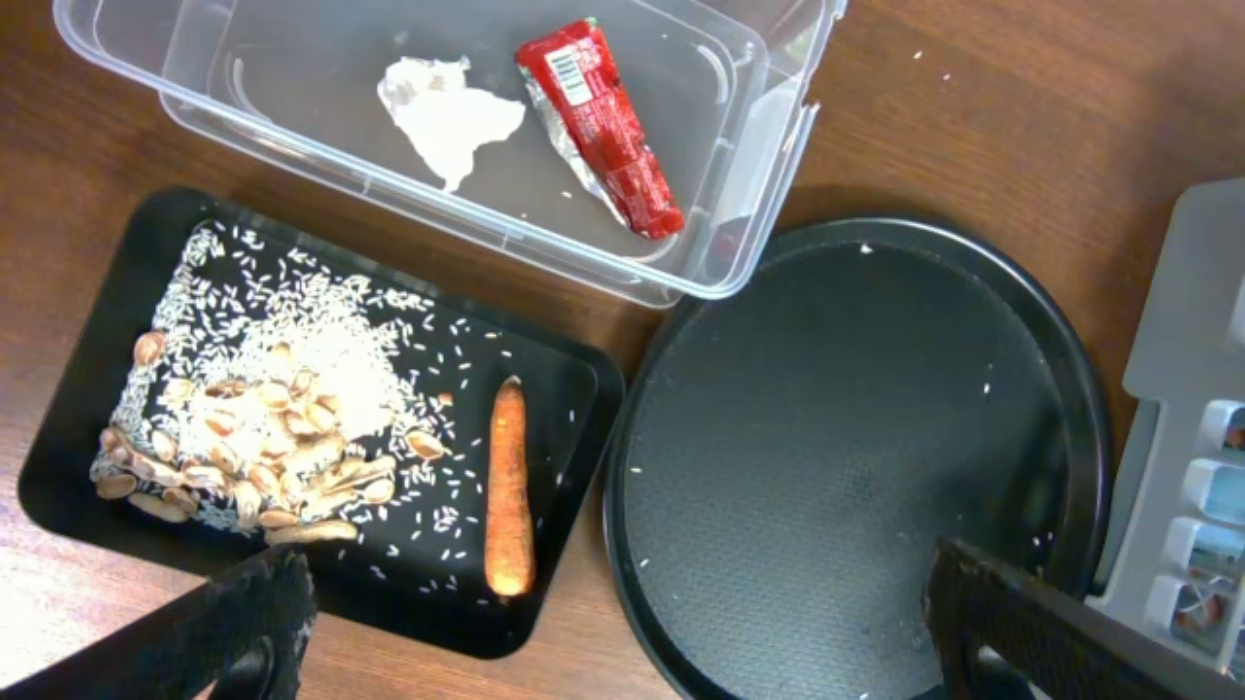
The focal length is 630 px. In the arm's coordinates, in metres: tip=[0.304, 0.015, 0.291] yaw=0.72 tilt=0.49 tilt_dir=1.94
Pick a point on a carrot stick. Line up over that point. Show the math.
Carrot stick: pixel (508, 483)
Going straight down, the gripper lands at: (535, 405)
Gap right in the picture ≈ -0.016 m
Gap up in the picture ≈ -0.044 m
Picture right, in the arm's axes = (cos(yaw), sin(yaw)) = (cos(0.72), sin(0.72)) = (0.752, 0.659)
Picture up, in the arm's axes = (-sin(yaw), cos(yaw)) = (-0.659, 0.752)
Move = gap right * picture right + gap up * picture up = -0.016 * (0.752, 0.659) + (-0.044) * (-0.659, 0.752) = (0.017, -0.044) m
Goal = tip + move = (0.304, 0.015) + (0.017, -0.044) = (0.321, -0.029) m
Distance to move = sqrt(0.017^2 + (-0.044)^2) = 0.047 m
Lined up before the move (within 0.02 m)? 0.047 >= 0.02, so no
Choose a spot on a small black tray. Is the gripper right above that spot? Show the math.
Small black tray: pixel (80, 420)
Going straight down, the gripper lands at: (535, 405)
Gap right in the picture ≈ -0.244 m
Gap up in the picture ≈ -0.007 m
Picture right, in the arm's axes = (cos(yaw), sin(yaw)) = (cos(0.72), sin(0.72)) = (0.752, 0.659)
Picture up, in the arm's axes = (-sin(yaw), cos(yaw)) = (-0.659, 0.752)
Move = gap right * picture right + gap up * picture up = -0.244 * (0.752, 0.659) + (-0.007) * (-0.659, 0.752) = (-0.179, -0.166) m
Goal = tip + move = (0.304, 0.015) + (-0.179, -0.166) = (0.125, -0.151) m
Distance to move = sqrt((-0.179)^2 + (-0.166)^2) = 0.244 m
Lined up (within 0.02 m)? 0.244 >= 0.02, so no
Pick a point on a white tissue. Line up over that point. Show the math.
White tissue: pixel (448, 113)
Going straight down, the gripper lands at: (535, 405)
Gap right in the picture ≈ -0.049 m
Gap up in the picture ≈ 0.160 m
Picture right, in the arm's axes = (cos(yaw), sin(yaw)) = (cos(0.72), sin(0.72)) = (0.752, 0.659)
Picture up, in the arm's axes = (-sin(yaw), cos(yaw)) = (-0.659, 0.752)
Move = gap right * picture right + gap up * picture up = -0.049 * (0.752, 0.659) + 0.160 * (-0.659, 0.752) = (-0.142, 0.088) m
Goal = tip + move = (0.304, 0.015) + (-0.142, 0.088) = (0.162, 0.103) m
Distance to move = sqrt((-0.142)^2 + 0.088^2) = 0.167 m
Lined up before the move (within 0.02 m)? 0.167 >= 0.02, so no
